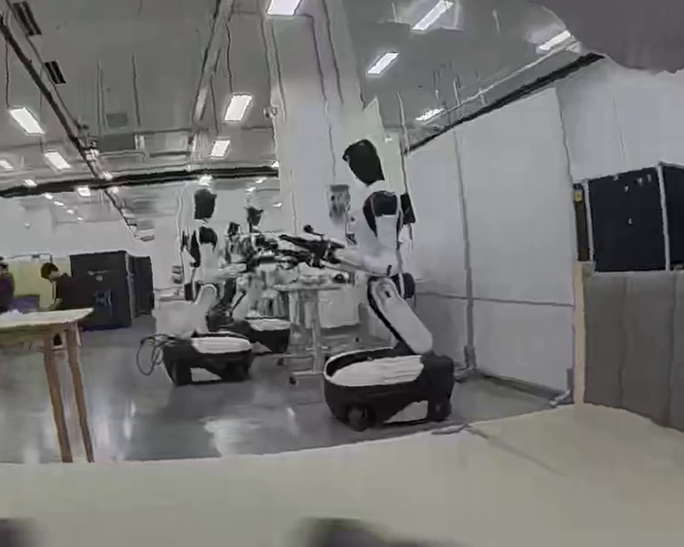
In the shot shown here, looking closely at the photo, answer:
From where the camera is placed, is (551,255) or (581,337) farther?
(551,255)

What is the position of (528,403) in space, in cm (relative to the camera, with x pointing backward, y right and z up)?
(-286.6, 113.7, -72.2)

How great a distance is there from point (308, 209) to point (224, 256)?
7.585 feet

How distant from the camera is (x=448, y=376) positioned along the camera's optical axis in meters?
2.67

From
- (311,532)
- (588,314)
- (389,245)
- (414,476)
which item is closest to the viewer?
(311,532)

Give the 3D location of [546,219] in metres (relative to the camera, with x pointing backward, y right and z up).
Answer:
(-2.900, 1.229, 0.318)

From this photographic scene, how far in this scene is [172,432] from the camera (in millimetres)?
2634

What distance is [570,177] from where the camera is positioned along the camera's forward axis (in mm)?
2744

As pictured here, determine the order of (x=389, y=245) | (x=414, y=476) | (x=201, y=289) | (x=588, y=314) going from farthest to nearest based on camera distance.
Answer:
1. (x=201, y=289)
2. (x=389, y=245)
3. (x=588, y=314)
4. (x=414, y=476)

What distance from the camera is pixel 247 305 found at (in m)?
5.15

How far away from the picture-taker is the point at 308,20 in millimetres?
6061

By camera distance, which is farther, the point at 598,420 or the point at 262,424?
the point at 262,424

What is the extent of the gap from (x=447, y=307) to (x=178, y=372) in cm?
211.9

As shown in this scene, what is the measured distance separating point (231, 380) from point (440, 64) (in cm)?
719.3

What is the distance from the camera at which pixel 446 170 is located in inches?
147.52

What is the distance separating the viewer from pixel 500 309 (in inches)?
131.41

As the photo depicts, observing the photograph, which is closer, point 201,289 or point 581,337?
point 581,337

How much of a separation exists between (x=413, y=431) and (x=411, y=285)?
811 mm

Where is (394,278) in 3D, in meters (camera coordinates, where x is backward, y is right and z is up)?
(-2.750, 0.287, -0.026)

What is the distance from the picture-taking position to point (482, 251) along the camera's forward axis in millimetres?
3470

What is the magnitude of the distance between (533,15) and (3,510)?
9.40 metres

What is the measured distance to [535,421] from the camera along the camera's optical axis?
1.21 m

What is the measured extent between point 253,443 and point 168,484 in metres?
1.65
